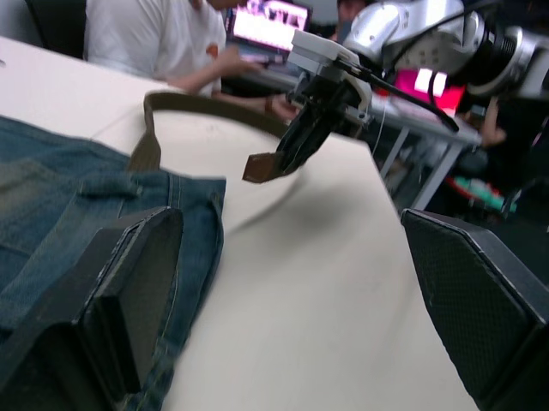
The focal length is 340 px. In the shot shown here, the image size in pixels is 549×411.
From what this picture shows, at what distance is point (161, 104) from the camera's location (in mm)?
515

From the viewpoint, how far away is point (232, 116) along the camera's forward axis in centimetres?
55.8

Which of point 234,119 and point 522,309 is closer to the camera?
point 522,309

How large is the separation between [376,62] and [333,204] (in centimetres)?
15.7

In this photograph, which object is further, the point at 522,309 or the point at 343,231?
the point at 343,231

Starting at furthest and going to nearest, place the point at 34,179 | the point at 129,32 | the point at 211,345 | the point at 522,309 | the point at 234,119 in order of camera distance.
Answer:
the point at 129,32 → the point at 234,119 → the point at 34,179 → the point at 211,345 → the point at 522,309

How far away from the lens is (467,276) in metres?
0.071

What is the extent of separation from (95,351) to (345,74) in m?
0.297

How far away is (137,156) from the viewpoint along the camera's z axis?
36.0 centimetres

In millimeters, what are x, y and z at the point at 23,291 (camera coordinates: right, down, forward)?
(-155, 54, 208)

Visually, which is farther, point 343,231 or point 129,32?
point 129,32

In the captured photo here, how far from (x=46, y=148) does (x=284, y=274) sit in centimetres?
27.9

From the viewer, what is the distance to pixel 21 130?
1.204 ft

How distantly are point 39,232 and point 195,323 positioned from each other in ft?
0.454

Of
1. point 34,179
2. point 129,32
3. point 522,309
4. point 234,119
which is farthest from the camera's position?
point 129,32

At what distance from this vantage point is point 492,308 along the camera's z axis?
0.064 metres

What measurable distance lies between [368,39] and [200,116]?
0.299 meters

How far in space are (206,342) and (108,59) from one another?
84.3cm

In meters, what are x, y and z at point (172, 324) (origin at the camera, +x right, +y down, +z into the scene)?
(-0.061, 0.073, 0.207)

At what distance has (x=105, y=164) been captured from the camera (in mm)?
349

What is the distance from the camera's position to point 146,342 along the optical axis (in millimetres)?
72

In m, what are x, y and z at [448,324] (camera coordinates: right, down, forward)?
(0.041, 0.028, 0.078)

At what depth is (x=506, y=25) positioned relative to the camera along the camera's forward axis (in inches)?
12.97
